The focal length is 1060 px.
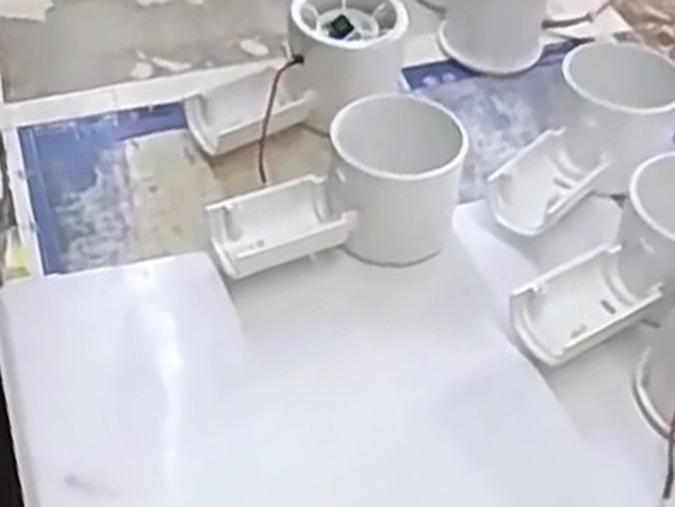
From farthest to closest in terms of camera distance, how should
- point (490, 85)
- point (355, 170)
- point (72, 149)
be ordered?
point (490, 85)
point (72, 149)
point (355, 170)

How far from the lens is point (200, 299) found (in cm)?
45.5

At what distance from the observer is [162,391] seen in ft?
1.354

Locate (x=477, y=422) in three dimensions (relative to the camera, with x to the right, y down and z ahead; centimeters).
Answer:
(5.5, 6.6, 41.5)

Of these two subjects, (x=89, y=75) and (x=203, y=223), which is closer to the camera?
(x=203, y=223)

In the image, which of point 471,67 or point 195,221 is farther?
point 471,67

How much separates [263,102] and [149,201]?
0.073 m

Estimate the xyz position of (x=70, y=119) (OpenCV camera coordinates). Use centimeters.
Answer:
(-13.5, -6.8, 53.6)

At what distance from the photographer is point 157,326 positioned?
43.6cm

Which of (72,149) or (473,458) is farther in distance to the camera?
(72,149)

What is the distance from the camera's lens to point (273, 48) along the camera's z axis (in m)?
0.580

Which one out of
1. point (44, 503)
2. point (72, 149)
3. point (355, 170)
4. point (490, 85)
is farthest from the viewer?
point (490, 85)

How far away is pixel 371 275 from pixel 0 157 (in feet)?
0.624

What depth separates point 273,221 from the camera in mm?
469

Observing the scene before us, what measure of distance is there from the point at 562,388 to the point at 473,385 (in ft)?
0.119

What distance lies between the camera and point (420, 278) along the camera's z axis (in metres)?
0.473

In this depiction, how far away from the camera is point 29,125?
20.93 inches

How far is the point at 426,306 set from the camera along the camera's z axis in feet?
1.510

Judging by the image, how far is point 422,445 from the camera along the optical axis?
0.409 meters

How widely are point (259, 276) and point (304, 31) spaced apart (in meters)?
0.126

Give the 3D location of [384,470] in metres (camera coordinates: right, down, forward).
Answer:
(0.018, 0.081, 0.401)

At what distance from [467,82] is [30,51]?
0.779 ft

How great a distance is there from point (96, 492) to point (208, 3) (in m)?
0.325
